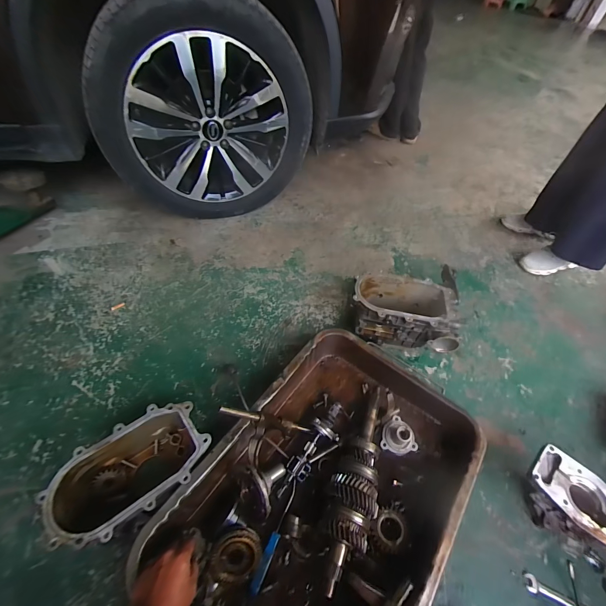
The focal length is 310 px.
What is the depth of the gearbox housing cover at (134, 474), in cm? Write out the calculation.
Edge pixels: (50, 546), (208, 434)
Real size ≈ 38.0 cm
Size in the image = sqrt((208 - 50)^2 + (546 - 434)^2) = 194 px
Distance = focal length * real size / size in the image = 310 * 38.0 / 194 = 60.7 cm
